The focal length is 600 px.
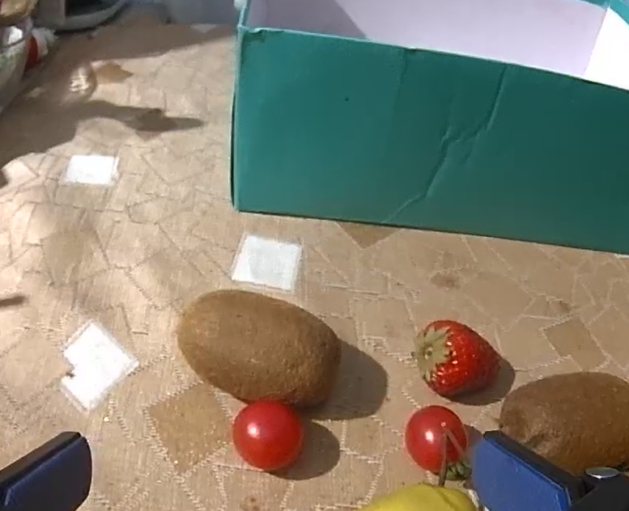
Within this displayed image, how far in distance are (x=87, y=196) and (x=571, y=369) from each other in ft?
0.923

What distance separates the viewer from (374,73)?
279 millimetres

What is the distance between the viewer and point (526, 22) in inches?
17.87

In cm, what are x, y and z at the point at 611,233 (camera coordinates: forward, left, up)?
(34.3, -18.4, 1.6)

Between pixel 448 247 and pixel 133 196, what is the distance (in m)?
0.183

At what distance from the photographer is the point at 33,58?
0.458 metres

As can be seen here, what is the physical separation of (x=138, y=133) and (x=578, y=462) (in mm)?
325

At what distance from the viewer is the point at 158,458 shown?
0.226 metres

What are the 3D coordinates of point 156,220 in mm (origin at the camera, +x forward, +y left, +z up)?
(327, 87, 20)

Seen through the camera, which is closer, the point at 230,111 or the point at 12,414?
the point at 12,414

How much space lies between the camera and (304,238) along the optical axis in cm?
32.9

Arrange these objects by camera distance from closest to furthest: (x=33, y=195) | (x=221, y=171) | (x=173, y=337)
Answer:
(x=173, y=337) < (x=33, y=195) < (x=221, y=171)

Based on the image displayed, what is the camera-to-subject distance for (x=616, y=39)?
16.89 inches

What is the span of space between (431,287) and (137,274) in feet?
0.497

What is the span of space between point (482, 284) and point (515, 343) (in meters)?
0.041

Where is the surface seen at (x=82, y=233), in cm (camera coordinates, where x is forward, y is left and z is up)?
(31.2, 12.5, 1.3)

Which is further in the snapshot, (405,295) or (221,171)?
(221,171)

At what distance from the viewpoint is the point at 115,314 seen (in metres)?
0.276

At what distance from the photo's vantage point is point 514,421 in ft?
0.754

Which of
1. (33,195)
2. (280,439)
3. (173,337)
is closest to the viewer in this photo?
(280,439)

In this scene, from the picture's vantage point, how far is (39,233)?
30.3 cm

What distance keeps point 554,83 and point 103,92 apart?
31.5cm
